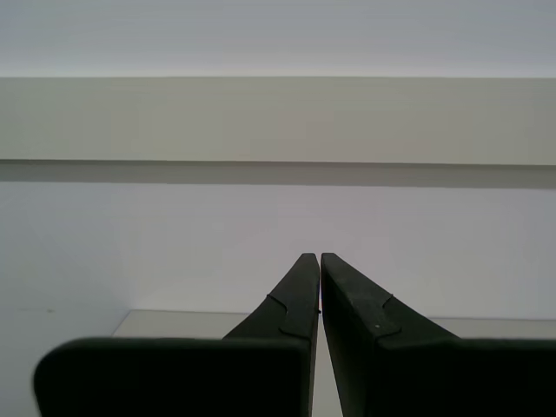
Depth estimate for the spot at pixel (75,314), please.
~65.0 cm
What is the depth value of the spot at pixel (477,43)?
~48.6 cm
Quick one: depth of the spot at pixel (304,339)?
~5.7 cm
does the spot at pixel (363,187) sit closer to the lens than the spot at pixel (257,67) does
No
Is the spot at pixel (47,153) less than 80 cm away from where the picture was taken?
Yes
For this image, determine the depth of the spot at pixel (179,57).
~49.5 cm
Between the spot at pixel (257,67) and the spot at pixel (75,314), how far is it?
~56.9 cm
